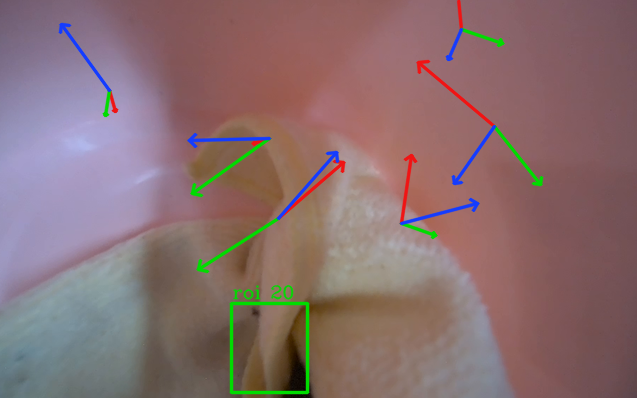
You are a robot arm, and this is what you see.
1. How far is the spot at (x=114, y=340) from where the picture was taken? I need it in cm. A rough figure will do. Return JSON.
{"estimate_cm": 10}
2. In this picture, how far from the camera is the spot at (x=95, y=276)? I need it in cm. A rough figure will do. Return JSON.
{"estimate_cm": 9}
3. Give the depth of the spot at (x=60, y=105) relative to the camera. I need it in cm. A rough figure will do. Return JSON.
{"estimate_cm": 8}
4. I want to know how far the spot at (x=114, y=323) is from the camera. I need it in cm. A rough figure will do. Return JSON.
{"estimate_cm": 10}
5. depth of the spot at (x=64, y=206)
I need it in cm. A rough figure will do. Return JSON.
{"estimate_cm": 8}
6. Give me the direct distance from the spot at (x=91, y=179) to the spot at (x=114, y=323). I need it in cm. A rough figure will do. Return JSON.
{"estimate_cm": 5}
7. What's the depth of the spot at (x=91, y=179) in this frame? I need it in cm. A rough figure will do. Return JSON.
{"estimate_cm": 9}
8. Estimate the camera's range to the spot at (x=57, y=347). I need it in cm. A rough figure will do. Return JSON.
{"estimate_cm": 9}
